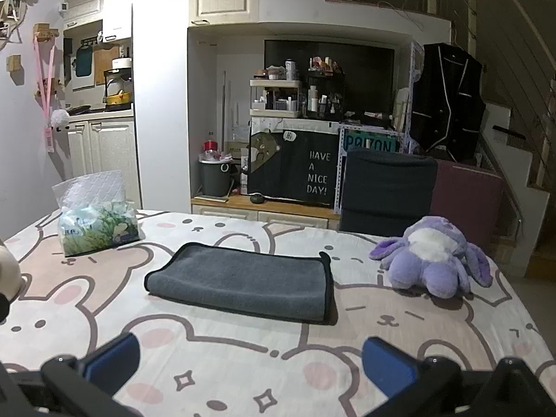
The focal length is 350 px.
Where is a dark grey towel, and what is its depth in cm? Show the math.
Position in the image: (253, 283)
Edges: (147, 274), (332, 288)
Size in pixels = √((332 - 147)² + (288 - 274)²) = 186 px
Actual size ≈ 30.5 cm
Distance from the camera = focal length · actual size / size in pixels = 350 · 30.5 / 186 = 57.4 cm
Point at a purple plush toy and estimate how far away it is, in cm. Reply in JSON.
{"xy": [431, 254], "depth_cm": 56.4}
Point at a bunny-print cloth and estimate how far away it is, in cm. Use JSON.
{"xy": [212, 369], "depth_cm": 42.1}
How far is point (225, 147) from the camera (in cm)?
267.3
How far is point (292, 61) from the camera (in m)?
2.006
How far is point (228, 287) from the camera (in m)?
0.562
